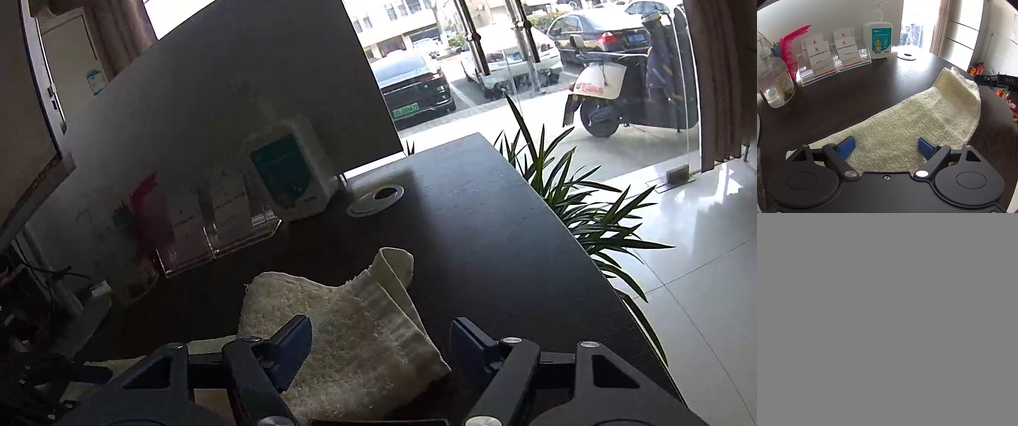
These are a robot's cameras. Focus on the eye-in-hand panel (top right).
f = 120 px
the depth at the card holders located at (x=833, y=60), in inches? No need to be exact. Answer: 11 inches
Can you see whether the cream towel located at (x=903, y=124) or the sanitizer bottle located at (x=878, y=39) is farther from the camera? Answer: the sanitizer bottle
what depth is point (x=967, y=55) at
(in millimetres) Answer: 1440 millimetres
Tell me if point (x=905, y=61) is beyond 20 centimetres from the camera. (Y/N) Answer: Y
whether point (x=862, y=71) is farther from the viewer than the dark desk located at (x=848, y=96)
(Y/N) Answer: Y
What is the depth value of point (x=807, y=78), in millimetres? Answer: 257 millimetres
